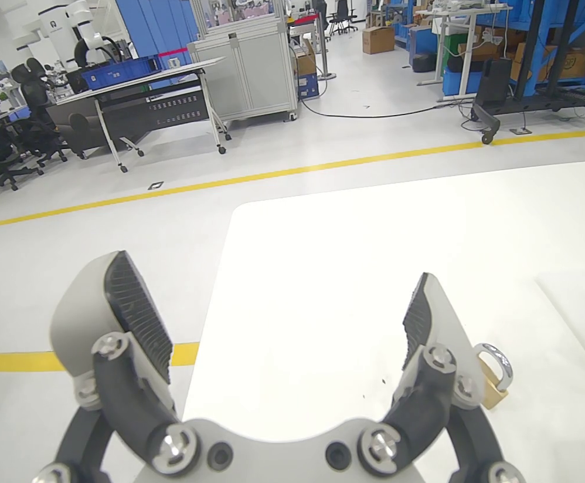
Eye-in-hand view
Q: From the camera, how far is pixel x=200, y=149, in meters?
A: 3.04
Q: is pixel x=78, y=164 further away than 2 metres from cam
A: yes
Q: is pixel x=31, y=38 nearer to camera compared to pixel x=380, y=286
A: no
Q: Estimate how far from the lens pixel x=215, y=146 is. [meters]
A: 3.04
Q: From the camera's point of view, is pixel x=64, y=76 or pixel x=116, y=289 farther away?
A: pixel x=64, y=76
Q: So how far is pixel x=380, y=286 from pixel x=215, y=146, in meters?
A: 3.03
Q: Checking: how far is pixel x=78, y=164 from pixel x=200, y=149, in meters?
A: 1.67
